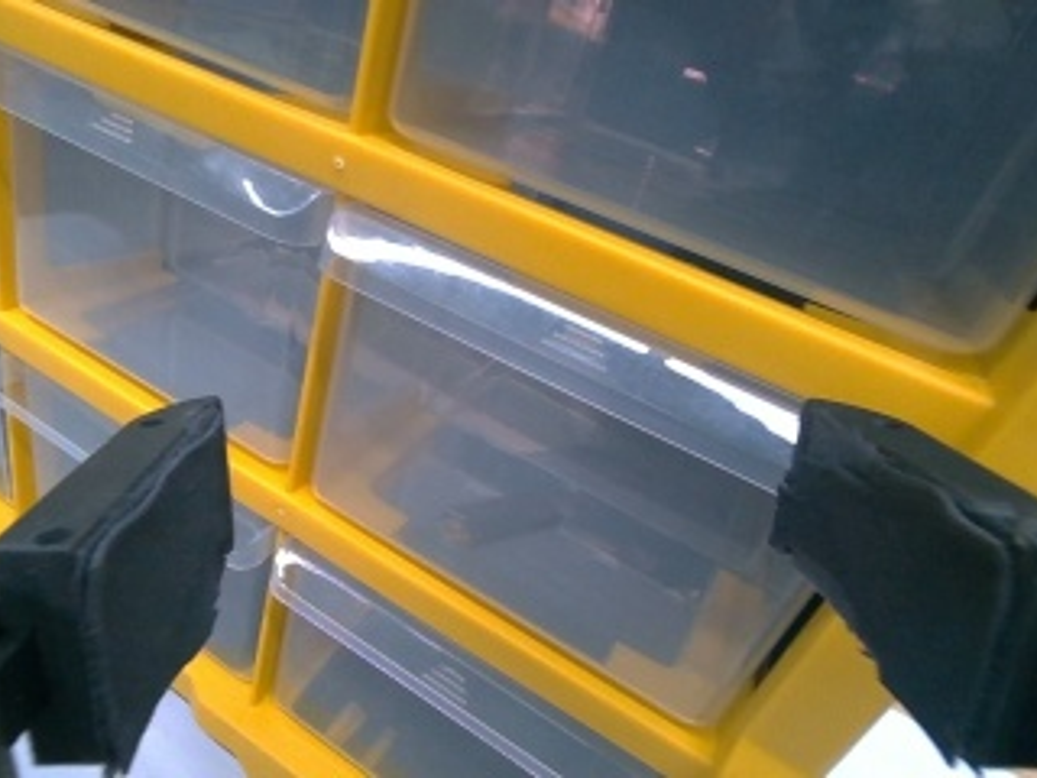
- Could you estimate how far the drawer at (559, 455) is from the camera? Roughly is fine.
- 15 centimeters.
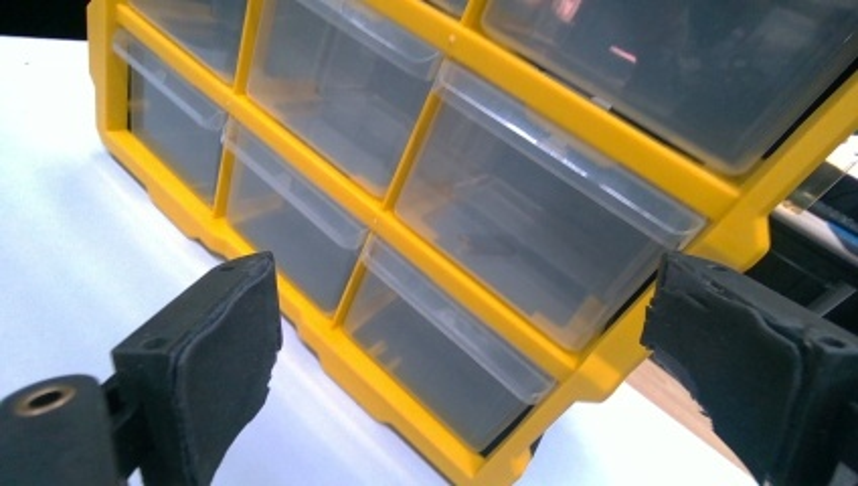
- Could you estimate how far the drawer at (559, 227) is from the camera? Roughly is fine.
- 18 centimeters.
